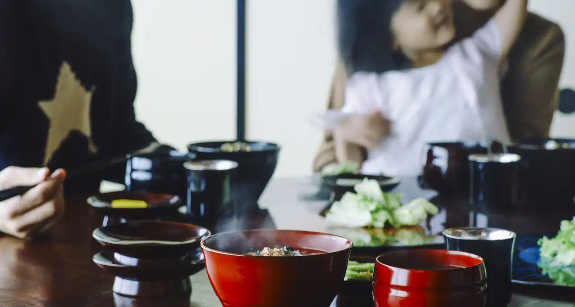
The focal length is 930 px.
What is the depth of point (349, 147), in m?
1.76
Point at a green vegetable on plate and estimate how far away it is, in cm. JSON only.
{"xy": [377, 208], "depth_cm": 101.8}
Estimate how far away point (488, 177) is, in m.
1.08
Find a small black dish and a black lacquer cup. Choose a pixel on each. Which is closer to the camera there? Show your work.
Small black dish: at (151, 239), depth: about 84.4 cm
Black lacquer cup: at (157, 173), depth: about 106.6 cm
Depths: 84.4 < 106.6
Closer to the camera: small black dish
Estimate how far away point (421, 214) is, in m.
1.02
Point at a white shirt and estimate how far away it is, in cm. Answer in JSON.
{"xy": [433, 103], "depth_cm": 173.2}
